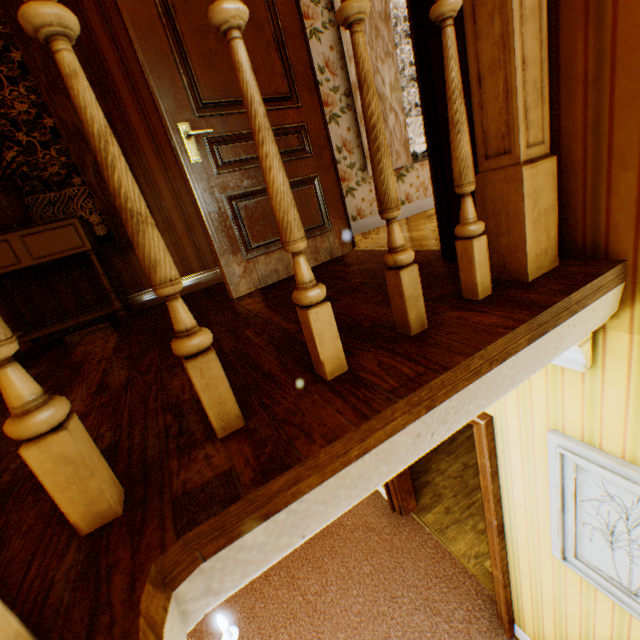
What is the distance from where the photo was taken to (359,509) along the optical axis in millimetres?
4438

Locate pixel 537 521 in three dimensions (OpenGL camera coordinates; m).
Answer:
(1.44, -1.33, -2.11)

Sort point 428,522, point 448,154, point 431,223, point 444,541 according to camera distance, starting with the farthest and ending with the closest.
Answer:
point 428,522 → point 444,541 → point 431,223 → point 448,154

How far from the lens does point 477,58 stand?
111cm

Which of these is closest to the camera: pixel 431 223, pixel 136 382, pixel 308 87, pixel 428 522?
pixel 136 382

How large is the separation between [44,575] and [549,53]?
2.04m

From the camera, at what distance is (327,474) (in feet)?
2.39

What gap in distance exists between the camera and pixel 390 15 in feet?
11.9

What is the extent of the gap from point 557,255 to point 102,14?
378cm

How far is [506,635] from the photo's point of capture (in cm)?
289

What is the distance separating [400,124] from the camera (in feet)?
13.0

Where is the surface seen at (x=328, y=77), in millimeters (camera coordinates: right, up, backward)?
(94, 2695, -3557)

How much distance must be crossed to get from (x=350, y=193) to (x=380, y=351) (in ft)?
11.0

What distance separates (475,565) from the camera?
346 centimetres

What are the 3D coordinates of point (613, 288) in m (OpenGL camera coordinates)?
(1.09, 0.12, -1.19)

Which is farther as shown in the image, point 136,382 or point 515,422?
point 515,422

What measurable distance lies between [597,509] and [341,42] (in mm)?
4643

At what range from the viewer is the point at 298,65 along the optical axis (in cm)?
249

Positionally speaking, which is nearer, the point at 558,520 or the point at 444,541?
the point at 558,520

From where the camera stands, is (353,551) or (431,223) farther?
(353,551)

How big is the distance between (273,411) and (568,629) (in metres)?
3.02

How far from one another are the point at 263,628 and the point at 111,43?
580cm

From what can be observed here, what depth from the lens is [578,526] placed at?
182cm
